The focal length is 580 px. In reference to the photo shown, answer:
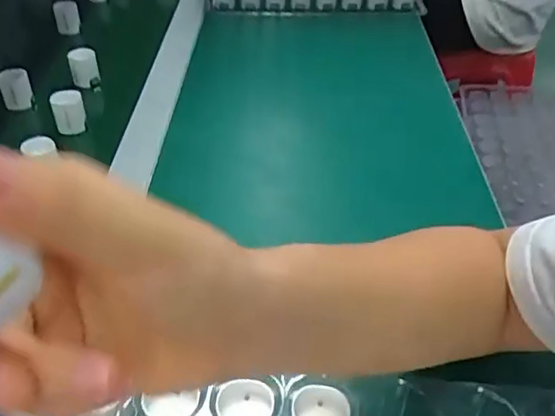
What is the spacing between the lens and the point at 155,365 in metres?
0.18

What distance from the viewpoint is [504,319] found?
1.044 feet

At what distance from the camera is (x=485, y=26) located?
1.32m

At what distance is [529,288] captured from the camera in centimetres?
30.3

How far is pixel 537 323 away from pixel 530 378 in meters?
0.04

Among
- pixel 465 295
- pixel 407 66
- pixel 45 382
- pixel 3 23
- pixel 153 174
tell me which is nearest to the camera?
pixel 45 382

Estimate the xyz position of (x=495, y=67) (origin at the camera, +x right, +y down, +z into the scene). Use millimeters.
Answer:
(538, -346, 1471)

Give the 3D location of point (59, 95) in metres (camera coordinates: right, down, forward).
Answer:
(-0.219, -0.113, 0.576)

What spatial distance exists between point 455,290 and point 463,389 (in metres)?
0.06

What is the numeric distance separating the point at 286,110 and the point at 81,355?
2.259 ft

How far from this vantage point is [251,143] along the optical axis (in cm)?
87.4

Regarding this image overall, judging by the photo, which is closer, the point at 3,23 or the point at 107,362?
the point at 107,362

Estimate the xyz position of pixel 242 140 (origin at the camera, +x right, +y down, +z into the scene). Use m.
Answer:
(-0.052, -0.100, 0.864)

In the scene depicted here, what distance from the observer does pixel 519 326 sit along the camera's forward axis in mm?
332

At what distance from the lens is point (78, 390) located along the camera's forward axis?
5.85 inches

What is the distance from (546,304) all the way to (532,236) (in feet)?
0.12

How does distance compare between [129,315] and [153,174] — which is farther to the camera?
[153,174]

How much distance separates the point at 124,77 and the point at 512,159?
635mm

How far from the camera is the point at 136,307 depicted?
0.531ft

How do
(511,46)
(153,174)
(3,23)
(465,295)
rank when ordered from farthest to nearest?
(511,46) → (3,23) → (153,174) → (465,295)

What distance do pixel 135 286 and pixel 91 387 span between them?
28 millimetres

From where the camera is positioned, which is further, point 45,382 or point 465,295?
point 465,295

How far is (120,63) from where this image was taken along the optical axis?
0.87m
